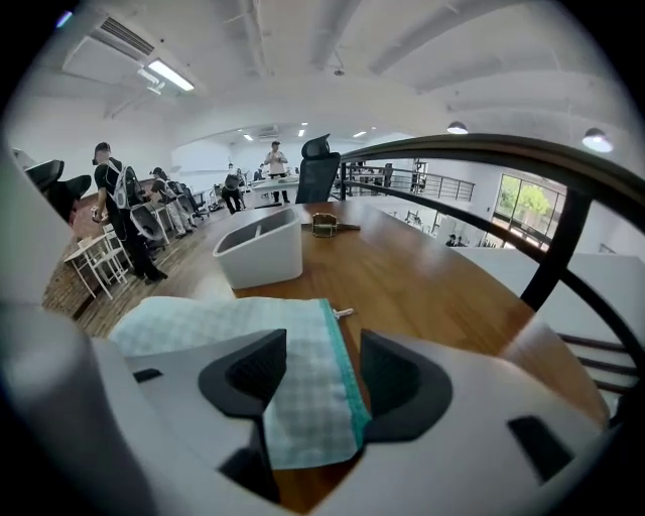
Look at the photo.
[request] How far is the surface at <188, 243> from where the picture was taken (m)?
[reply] Its depth is about 2.226 m.
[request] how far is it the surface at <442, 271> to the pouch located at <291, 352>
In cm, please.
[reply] Roughly 26.0 cm in a straight line.
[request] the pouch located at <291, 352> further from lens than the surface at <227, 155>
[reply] nope
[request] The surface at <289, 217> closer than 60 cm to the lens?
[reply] yep
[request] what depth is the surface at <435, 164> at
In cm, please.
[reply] Its depth is about 410.1 cm.
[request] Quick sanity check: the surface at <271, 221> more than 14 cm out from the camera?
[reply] yep
